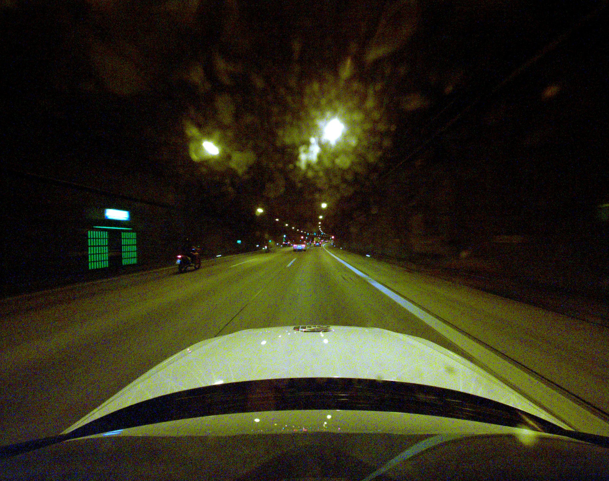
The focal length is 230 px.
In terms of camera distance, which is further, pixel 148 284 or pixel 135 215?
pixel 135 215

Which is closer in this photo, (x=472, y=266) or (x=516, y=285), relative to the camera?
(x=516, y=285)

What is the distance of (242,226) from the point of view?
33.2 meters

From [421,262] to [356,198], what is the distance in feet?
34.6

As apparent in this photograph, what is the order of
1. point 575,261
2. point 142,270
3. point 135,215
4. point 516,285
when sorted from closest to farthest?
point 575,261 < point 516,285 < point 142,270 < point 135,215

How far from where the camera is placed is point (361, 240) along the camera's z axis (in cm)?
2747

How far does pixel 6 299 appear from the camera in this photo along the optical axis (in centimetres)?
636

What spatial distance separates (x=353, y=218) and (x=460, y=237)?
72.0ft

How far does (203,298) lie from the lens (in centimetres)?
614

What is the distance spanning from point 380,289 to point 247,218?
2744 cm

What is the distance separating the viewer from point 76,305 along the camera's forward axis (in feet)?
18.3

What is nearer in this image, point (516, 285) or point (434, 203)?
point (516, 285)

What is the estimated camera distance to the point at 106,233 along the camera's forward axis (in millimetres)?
11491

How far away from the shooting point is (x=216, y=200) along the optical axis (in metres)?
21.8

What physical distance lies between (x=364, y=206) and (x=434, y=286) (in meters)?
15.5

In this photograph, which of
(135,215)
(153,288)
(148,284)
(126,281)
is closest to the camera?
(153,288)

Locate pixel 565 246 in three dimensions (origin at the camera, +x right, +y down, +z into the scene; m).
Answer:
(5.99, 0.17, 5.32)

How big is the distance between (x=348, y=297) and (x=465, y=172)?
22.3 ft

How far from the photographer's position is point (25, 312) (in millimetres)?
5132

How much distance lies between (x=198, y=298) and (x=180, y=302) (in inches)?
19.1

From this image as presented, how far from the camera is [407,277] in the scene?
30.0ft

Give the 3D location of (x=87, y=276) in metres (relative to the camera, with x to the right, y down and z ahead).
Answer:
(-9.78, 1.61, 10.07)

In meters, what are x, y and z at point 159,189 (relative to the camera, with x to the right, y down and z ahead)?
(-10.17, -3.34, 15.53)
